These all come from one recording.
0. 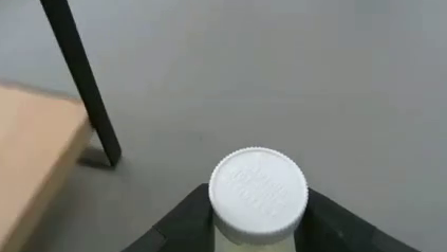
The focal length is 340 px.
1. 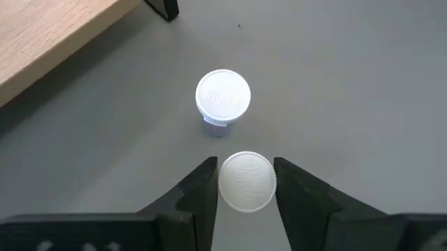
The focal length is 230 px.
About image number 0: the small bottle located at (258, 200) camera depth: 9.2 centimetres
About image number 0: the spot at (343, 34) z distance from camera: 27.8 centimetres
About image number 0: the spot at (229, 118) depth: 22.6 centimetres
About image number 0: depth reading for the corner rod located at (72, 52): 13.2 centimetres
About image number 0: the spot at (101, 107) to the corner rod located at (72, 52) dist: 3.4 centimetres
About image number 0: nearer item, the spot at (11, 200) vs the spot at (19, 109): the spot at (11, 200)
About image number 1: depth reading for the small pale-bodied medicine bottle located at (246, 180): 10.2 centimetres
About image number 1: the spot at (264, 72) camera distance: 18.8 centimetres
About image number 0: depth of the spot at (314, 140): 21.4 centimetres
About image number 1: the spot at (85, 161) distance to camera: 15.8 centimetres
